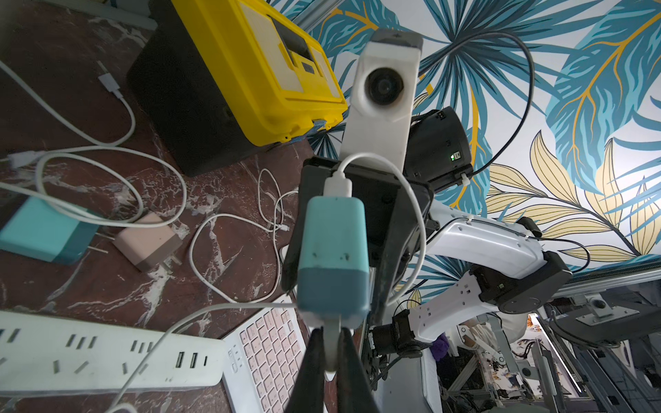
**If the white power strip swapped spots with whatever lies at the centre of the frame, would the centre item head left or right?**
Left

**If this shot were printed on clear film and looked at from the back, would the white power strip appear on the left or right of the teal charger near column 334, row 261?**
Right

